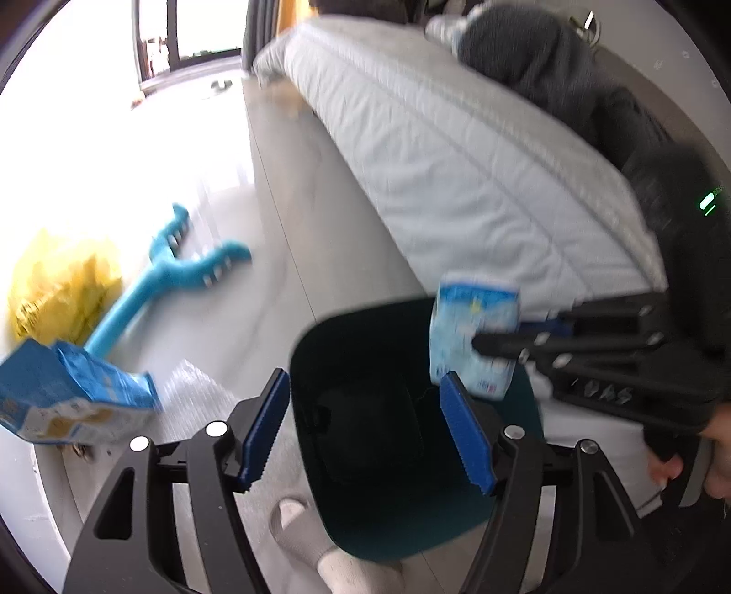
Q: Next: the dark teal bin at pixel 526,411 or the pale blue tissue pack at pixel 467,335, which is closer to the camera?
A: the pale blue tissue pack
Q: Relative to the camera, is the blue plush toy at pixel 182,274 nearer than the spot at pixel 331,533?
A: no
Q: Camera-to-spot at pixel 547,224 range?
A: about 20.7 cm
